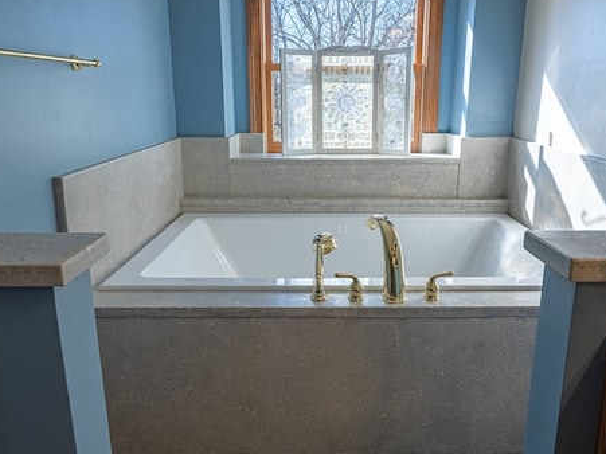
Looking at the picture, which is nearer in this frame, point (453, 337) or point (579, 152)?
point (453, 337)

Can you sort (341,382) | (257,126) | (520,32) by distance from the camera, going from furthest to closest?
(257,126) → (520,32) → (341,382)

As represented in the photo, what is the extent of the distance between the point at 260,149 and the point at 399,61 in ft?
3.32

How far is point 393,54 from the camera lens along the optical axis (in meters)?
2.77

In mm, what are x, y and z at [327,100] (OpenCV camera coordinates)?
(149, -772, 2853)

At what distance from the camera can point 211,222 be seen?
8.56 ft

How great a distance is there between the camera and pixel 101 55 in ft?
5.84

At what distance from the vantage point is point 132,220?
2.06 meters

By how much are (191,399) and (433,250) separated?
1540 millimetres

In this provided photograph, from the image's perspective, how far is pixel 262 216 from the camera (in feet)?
8.65

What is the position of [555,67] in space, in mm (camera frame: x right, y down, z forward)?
(1157, -730, 2100)

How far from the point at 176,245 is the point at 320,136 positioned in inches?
45.7

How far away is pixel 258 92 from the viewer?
2.96 m

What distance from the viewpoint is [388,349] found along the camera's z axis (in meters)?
1.48

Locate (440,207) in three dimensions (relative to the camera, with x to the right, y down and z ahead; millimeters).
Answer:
(794, -113, 2703)

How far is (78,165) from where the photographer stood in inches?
64.7

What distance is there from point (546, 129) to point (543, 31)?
49 cm

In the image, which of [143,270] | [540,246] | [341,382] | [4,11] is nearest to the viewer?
[540,246]

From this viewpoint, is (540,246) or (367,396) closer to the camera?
(540,246)

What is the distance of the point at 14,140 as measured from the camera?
1.31m

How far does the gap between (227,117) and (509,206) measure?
5.59 ft

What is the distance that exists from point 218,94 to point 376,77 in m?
0.94
